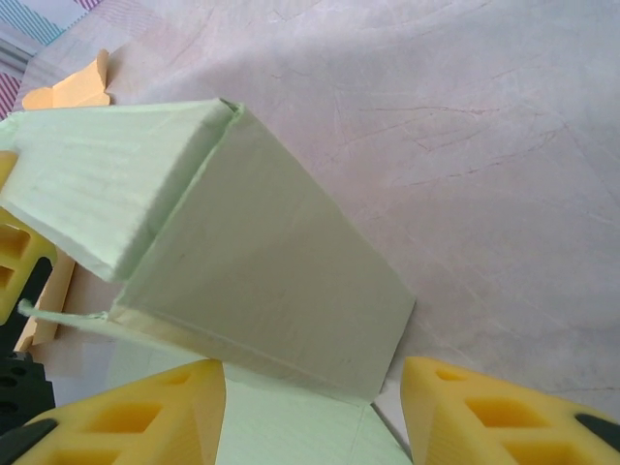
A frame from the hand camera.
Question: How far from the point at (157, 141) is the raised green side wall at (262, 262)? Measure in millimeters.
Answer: 31

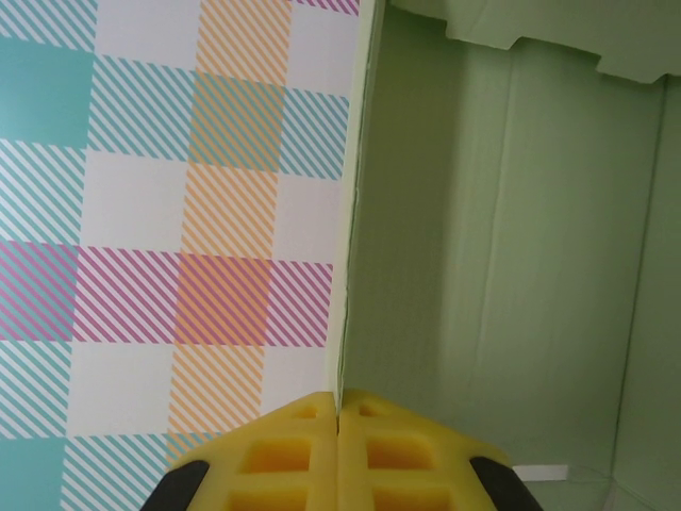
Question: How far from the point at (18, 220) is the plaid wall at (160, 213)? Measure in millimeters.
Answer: 118

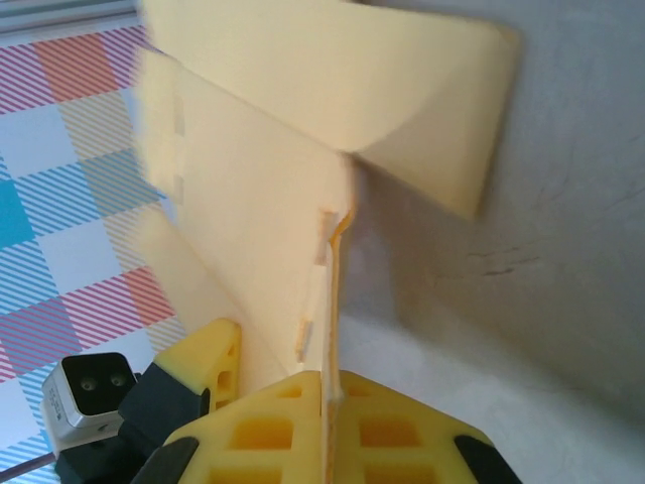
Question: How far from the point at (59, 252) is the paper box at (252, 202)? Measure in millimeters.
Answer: 514

